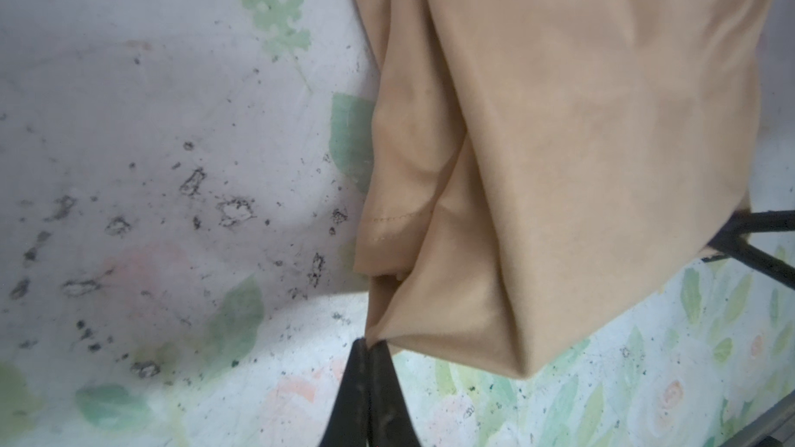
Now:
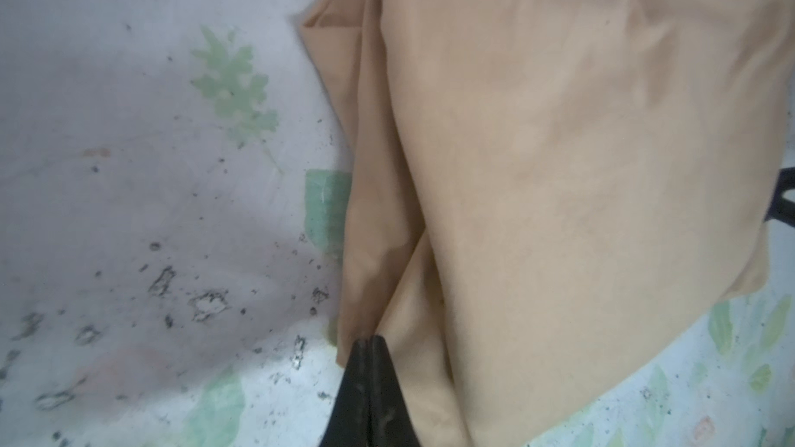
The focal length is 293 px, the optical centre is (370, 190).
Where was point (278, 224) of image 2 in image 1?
[305, 141]
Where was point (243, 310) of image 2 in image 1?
[267, 221]
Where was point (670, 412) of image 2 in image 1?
[645, 372]
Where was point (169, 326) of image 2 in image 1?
[197, 227]
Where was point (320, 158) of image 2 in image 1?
[346, 83]
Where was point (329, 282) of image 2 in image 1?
[349, 205]
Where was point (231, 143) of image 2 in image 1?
[266, 55]
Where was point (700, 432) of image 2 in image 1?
[670, 395]
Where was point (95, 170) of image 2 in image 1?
[137, 62]
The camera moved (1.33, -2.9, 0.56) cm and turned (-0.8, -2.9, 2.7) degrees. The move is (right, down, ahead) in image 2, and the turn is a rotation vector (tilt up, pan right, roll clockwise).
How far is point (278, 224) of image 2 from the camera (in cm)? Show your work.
Match in image 1: (305, 141)
Lens distortion: small
Without the rotation = (305, 141) rotated by (0.8, 2.9, -2.7) degrees = (318, 140)
Disparity in y = 140 − 224 = -84 px
Pixels from centre = 140 − 190 = -50 px
Depth = (focal length × move down − pixels from centre × move ahead) ÷ disparity = (293 × (-2.9) − (-50) × 0.56) ÷ (-84) = (-849.7 − (-28)) ÷ (-84) = -821.7 ÷ (-84) = 9.8 cm
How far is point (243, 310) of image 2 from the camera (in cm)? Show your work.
Match in image 1: (267, 221)
Lens distortion: small
Without the rotation = (267, 221) rotated by (0.8, 2.9, -2.7) degrees = (285, 221)
Disparity in y = 221 − 310 = -89 px
Pixels from centre = 221 − 190 = 31 px
Depth = (focal length × move down − pixels from centre × move ahead) ÷ disparity = (293 × (-2.9) − 31 × 0.56) ÷ (-89) = (-849.7 − 17.36) ÷ (-89) = -867.06 ÷ (-89) = 9.7 cm
